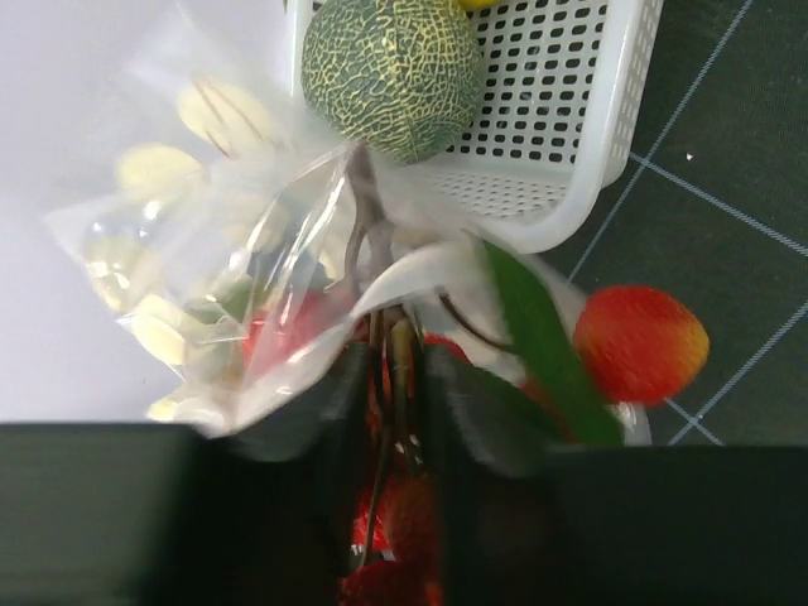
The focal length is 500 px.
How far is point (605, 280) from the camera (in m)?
0.307
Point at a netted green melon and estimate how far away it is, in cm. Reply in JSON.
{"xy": [393, 70], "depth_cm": 26.6}
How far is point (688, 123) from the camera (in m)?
0.264
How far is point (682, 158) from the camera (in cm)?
26.9
